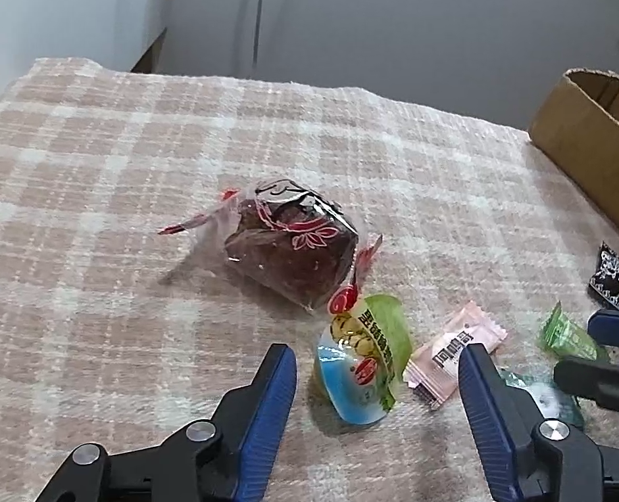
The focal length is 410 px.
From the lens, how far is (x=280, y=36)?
0.58 m

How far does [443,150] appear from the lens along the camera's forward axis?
0.23 metres

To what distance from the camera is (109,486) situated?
64 millimetres

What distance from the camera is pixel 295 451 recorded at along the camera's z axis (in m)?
0.11

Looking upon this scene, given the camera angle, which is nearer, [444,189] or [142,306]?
[142,306]

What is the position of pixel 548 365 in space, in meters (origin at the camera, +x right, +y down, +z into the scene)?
(0.101, 0.050, 0.147)

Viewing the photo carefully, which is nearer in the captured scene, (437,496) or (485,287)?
(437,496)

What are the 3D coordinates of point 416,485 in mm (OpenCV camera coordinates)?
(31, 76, 112)

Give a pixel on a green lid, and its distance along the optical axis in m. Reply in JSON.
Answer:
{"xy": [362, 365], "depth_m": 0.118}

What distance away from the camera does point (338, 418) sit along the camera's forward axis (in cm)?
12.4

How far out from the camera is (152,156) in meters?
0.18

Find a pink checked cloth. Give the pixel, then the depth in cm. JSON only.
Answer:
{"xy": [89, 220], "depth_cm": 15.3}

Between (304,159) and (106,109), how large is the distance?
118 millimetres

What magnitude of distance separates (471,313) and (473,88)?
62.2 centimetres

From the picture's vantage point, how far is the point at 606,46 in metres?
0.53

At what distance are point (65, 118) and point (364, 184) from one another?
0.557 feet

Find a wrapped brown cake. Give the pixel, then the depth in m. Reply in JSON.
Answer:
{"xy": [291, 250], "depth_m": 0.133}

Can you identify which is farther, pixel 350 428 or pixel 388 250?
pixel 388 250

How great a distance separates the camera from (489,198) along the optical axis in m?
0.21

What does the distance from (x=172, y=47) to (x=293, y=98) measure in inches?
19.32
